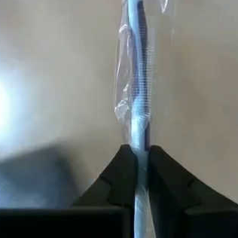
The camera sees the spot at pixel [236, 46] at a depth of 15.3 cm.
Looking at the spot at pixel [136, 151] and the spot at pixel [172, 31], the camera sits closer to the spot at pixel [136, 151].
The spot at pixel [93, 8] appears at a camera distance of 18.6 cm.
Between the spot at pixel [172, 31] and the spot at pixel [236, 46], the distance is 4.3 cm.
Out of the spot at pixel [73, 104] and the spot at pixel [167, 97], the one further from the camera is the spot at pixel [73, 104].
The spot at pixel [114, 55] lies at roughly 18.6 cm from the camera.
